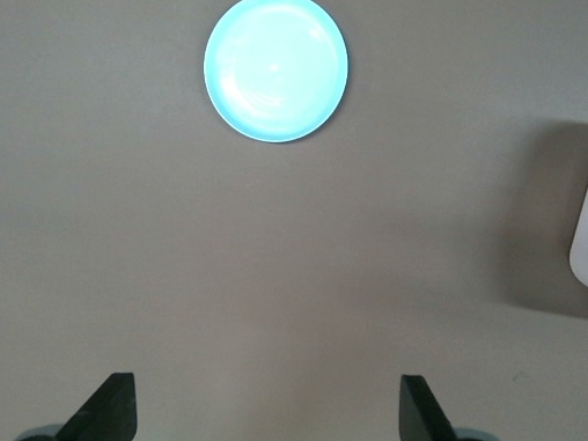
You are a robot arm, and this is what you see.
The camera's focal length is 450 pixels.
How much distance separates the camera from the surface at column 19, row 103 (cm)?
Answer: 62.6 cm
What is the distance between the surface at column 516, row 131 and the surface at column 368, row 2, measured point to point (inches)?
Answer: 10.0 in
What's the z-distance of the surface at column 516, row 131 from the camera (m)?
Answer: 0.584 m
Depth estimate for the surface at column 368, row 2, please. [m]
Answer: 0.573 m
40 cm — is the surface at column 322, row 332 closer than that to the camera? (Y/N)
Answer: N
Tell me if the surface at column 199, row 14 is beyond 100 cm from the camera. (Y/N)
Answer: N
